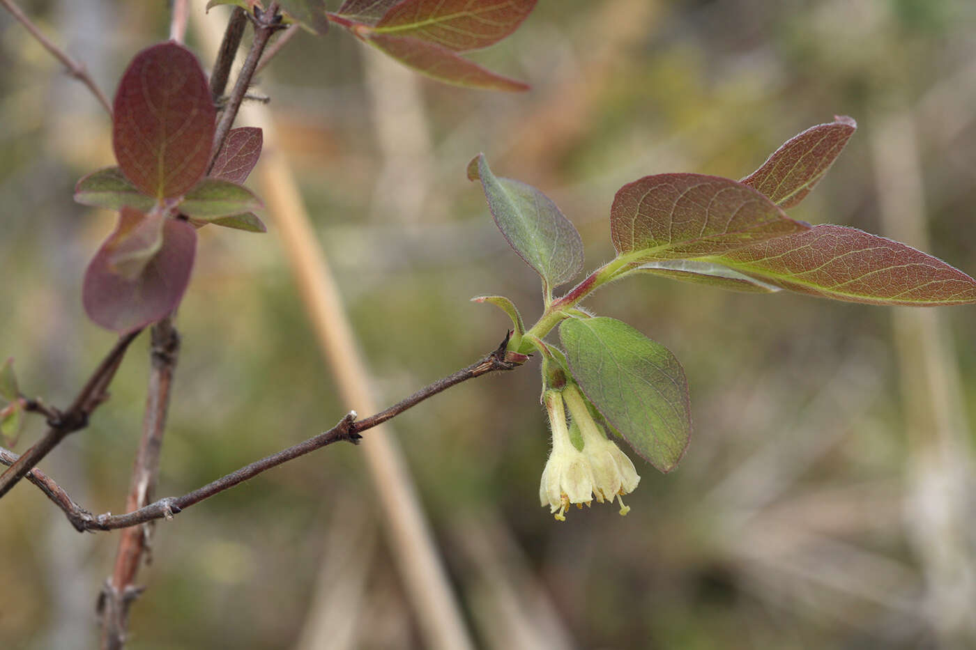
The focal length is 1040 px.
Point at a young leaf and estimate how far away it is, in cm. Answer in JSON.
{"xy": [692, 217], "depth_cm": 9.8}
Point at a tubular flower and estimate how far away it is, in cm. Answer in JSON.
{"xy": [564, 465], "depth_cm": 11.4}
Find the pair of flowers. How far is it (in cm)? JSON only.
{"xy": [582, 459], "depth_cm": 11.4}
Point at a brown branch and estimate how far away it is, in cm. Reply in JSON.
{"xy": [293, 453], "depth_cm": 9.9}
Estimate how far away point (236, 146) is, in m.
0.11
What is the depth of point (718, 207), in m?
0.10
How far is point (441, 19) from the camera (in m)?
0.11
